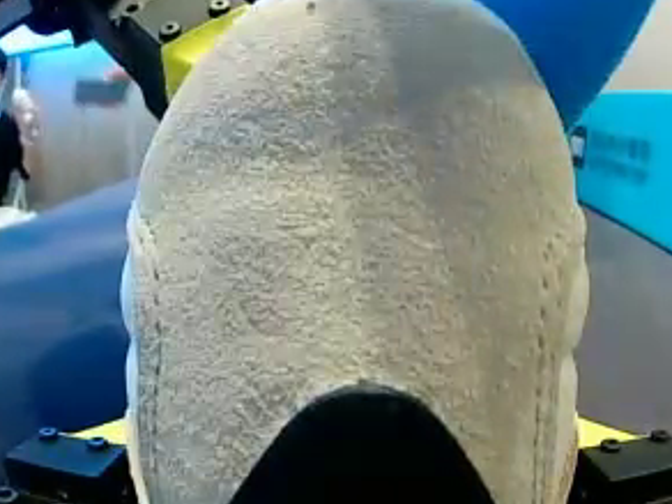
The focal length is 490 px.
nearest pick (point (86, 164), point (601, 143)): Point (601, 143).
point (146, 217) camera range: 65 mm.
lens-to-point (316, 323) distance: 56 mm.
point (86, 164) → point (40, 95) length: 448 mm.
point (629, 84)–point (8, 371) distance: 2048 mm.
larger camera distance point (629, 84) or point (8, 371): Point (629, 84).
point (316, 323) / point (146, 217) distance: 29 mm.
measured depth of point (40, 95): 1950 mm.
